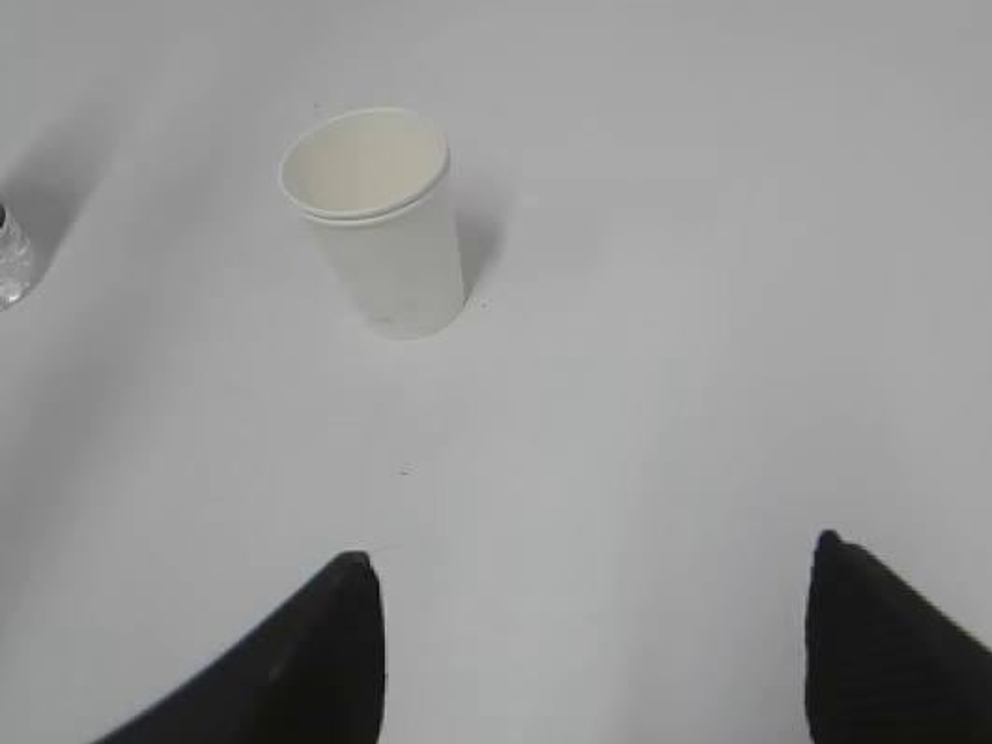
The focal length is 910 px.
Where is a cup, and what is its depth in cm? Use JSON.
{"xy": [378, 221], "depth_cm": 37.6}
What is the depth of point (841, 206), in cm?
47.6
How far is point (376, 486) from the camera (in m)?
0.39
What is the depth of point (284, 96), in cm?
58.3
